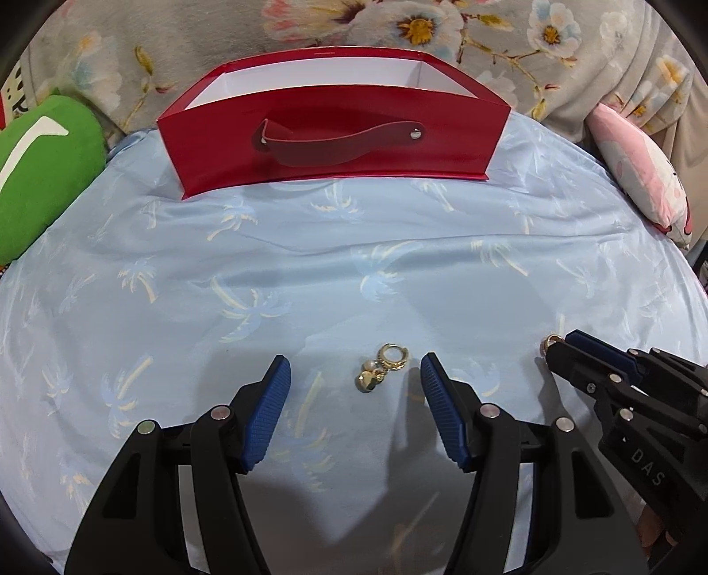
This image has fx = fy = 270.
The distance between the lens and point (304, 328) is 14.0 cm.
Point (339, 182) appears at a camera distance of 21.9 cm.
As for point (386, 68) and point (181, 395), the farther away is point (386, 68).
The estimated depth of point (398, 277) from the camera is 16.4 cm.
